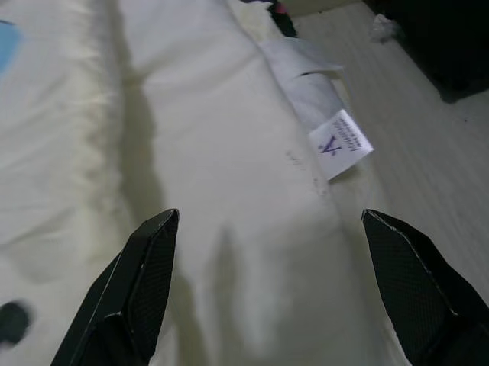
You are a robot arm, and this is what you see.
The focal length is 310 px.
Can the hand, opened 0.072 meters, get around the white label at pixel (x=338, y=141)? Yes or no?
yes

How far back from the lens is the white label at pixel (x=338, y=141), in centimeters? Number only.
22.3

